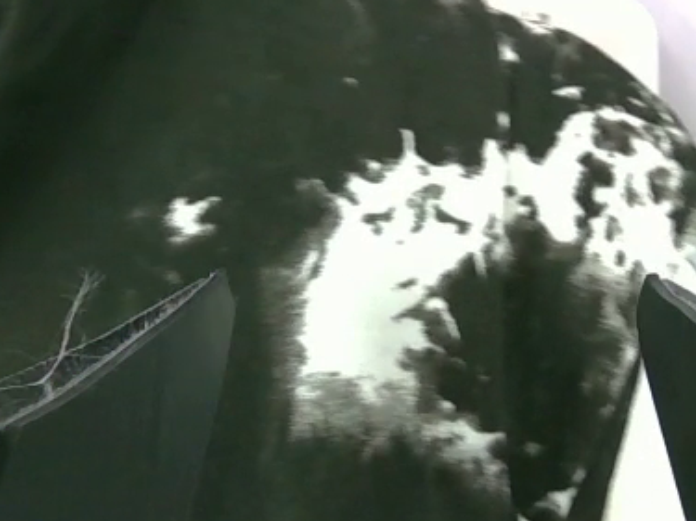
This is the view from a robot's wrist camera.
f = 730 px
Need to know the nearer one: the spot at 522,247 or the spot at 36,125. Answer in JSON.
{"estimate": "spot at 36,125"}
What is the Euclidean distance between the spot at 333,125 and the spot at 36,125? (Unit: cm) No need to be exact. Answer in JSON.
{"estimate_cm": 8}
Need depth of the spot at 112,240 from the camera. (Unit: cm) No need to be exact. Answer in JSON.
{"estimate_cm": 21}
Tell me the distance from the viewpoint to the spot at 464,108. (Unit: cm) No need to be exact. Answer in JSON.
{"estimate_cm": 23}
